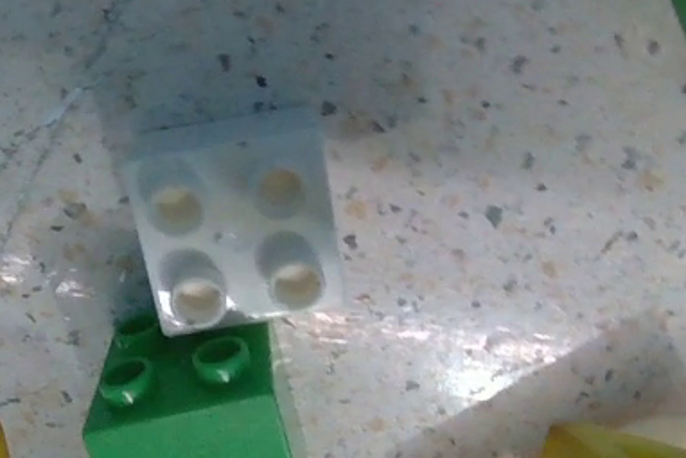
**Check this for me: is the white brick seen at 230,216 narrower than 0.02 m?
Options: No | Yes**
No

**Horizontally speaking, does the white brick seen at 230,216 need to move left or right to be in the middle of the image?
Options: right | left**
right

